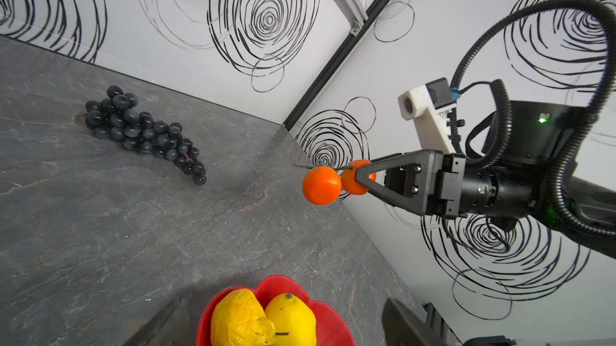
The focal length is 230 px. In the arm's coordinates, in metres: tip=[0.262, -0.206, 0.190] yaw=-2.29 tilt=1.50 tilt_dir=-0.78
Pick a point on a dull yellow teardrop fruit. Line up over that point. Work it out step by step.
Dull yellow teardrop fruit: at (241, 326)
Spot straight below the gripper: below the picture
Offset right in the picture ≈ 0.040 m
Offset up in the picture ≈ 0.054 m
Picture right, in the arm's axes = (cos(yaw), sin(yaw)) = (cos(-2.29), sin(-2.29)) = (-0.659, -0.752)
Picture up, in the arm's axes = (-sin(yaw), cos(yaw)) = (0.752, -0.659)
Move = offset right · picture right + offset up · picture up = 0.040 · (-0.659, -0.752) + 0.054 · (0.752, -0.659) = (0.014, -0.066) m
Target = tip + move = (0.262, -0.206) + (0.014, -0.066) = (0.276, -0.272) m
Distance to move = √(0.014² + (-0.066)²) = 0.067 m
Already lined up (within 0.02 m)? 0.067 ≥ 0.02, so no
